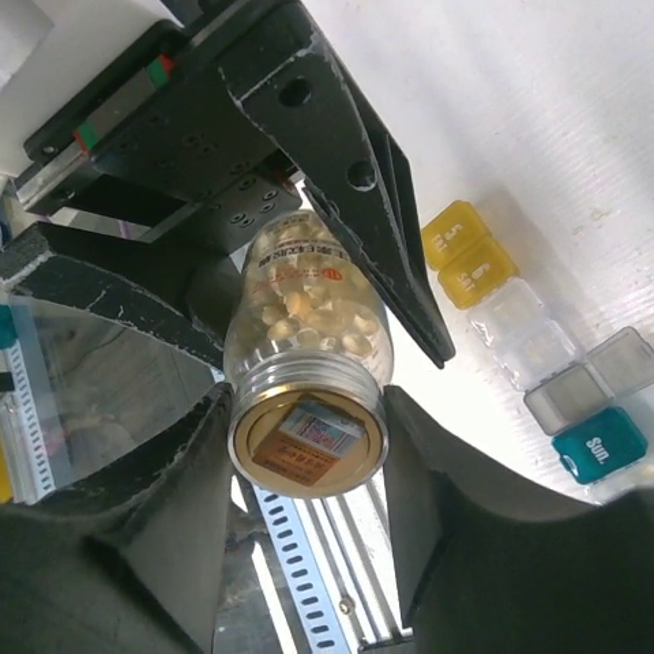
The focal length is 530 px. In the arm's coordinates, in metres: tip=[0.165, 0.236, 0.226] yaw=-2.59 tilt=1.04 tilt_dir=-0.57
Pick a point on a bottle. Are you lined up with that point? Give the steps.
Bottle: at (308, 341)
Going straight down, the gripper lands at: (310, 393)
Error right in the image ≈ 0.004 m
Error up in the image ≈ 0.015 m
Image right, in the arm's axes = (cos(yaw), sin(yaw)) = (cos(-2.59), sin(-2.59)) = (-0.852, -0.524)
Image up, in the arm's axes = (-sin(yaw), cos(yaw)) = (0.524, -0.852)
Move = error right × image right + error up × image up = 0.004 × (-0.852, -0.524) + 0.015 × (0.524, -0.852) = (0.004, -0.015) m
Goal = tip + move = (0.165, 0.236) + (0.004, -0.015) = (0.169, 0.221) m
Distance to move = √(0.004² + (-0.015)²) = 0.016 m
Lined up (within 0.02 m)? 0.016 < 0.02, so yes
